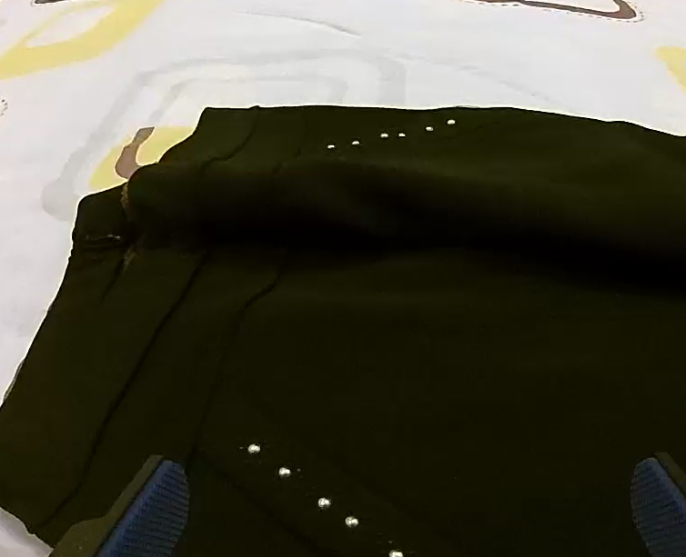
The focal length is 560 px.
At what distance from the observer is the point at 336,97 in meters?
0.396

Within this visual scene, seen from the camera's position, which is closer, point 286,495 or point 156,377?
point 286,495

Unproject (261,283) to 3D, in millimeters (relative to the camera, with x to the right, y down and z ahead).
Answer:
(-37, 2, 251)

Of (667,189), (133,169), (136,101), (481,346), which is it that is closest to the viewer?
(481,346)

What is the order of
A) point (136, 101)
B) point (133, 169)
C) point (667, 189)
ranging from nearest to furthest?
point (667, 189), point (133, 169), point (136, 101)

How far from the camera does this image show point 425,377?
0.681ft

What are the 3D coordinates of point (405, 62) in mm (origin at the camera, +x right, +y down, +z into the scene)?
(48, -180, 436)

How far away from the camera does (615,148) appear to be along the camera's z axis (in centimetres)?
29.3

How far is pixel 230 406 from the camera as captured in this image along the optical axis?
20.5cm

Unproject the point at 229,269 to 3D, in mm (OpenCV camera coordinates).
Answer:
(-54, -5, 262)

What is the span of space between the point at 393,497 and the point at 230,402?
72 mm

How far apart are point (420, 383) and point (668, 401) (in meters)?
0.102

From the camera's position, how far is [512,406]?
19.6 centimetres

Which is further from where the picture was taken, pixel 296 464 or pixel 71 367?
pixel 71 367

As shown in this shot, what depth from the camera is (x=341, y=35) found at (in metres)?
0.485

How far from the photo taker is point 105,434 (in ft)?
0.658

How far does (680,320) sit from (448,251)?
0.114m

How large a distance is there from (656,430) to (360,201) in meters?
0.162

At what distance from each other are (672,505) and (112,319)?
233 mm

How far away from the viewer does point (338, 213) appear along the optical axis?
0.834ft

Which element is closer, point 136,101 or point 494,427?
point 494,427

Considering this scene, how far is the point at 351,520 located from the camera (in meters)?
0.170

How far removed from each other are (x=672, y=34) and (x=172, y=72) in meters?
0.525
